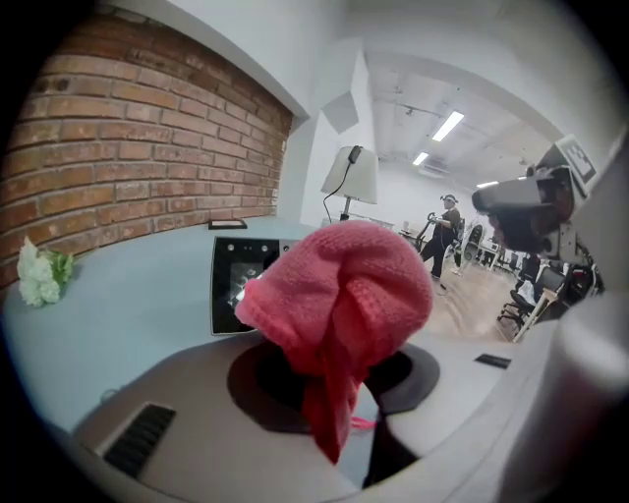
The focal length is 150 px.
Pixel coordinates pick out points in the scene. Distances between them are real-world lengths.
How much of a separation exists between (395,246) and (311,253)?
0.122 feet

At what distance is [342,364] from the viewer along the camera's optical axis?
0.068m

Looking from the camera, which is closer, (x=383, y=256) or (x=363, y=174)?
(x=383, y=256)

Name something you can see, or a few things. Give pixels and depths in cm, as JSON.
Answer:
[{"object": "cloth", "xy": [339, 289], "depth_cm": 7.0}]

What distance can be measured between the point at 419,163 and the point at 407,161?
0.404 metres

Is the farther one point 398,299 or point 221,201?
point 221,201

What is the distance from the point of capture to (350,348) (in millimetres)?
65

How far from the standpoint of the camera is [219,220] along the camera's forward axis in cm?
55.6

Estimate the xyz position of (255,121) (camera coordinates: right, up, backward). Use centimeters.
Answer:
(-32.1, 60.9, -54.6)

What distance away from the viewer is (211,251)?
34.3 centimetres

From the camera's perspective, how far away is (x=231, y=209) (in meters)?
0.627

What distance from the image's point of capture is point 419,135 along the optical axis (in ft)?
8.859

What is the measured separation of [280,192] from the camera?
0.903 m

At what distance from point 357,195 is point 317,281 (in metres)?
0.410

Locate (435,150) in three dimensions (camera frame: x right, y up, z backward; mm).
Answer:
(3181, 2731, -3093)

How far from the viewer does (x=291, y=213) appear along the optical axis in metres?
0.914

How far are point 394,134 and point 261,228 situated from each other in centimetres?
433.2

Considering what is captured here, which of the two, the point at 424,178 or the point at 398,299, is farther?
the point at 424,178
